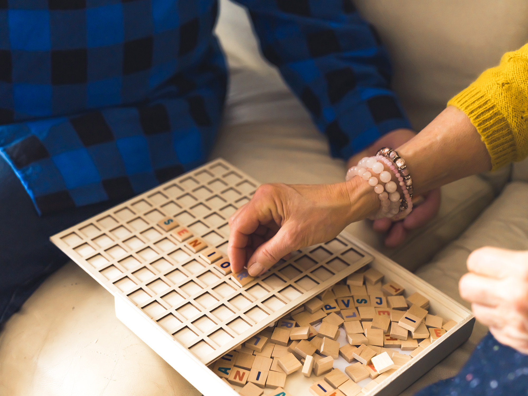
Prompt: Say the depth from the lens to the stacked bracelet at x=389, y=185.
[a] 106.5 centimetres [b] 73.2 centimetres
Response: b

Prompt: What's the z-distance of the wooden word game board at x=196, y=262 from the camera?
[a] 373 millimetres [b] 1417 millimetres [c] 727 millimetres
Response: c

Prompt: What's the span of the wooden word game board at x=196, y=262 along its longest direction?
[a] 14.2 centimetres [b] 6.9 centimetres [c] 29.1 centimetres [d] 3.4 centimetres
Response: c

